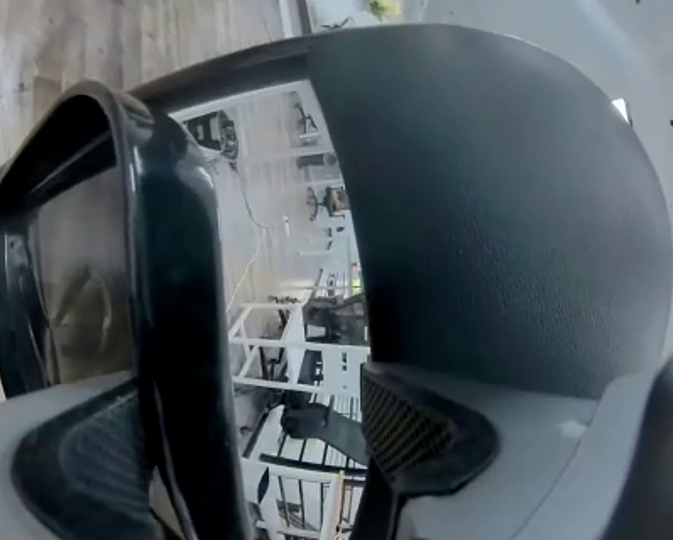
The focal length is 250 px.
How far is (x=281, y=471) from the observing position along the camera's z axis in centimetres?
152.1

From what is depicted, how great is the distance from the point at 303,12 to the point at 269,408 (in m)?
2.516

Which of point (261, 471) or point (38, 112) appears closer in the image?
point (38, 112)

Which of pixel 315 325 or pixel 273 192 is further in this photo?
pixel 273 192

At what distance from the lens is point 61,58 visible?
327 mm

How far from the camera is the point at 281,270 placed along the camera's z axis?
9.366 ft

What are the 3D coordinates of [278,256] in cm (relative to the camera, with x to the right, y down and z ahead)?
(-62.8, -14.5, 273.9)

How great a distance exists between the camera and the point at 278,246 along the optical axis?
2.751m

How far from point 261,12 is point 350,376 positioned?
4293mm

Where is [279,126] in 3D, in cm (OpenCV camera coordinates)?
(-66.9, -190.3, 300.2)

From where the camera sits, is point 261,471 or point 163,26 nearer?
point 163,26

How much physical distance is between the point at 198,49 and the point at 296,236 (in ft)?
9.065

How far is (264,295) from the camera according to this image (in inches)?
88.91

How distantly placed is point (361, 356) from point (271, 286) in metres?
1.410

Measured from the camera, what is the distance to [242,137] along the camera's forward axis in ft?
5.937

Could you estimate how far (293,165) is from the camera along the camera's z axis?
3743mm

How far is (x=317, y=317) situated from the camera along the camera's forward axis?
2.077 metres

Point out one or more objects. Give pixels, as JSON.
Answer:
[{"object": "black frame bar", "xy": [171, 325]}]
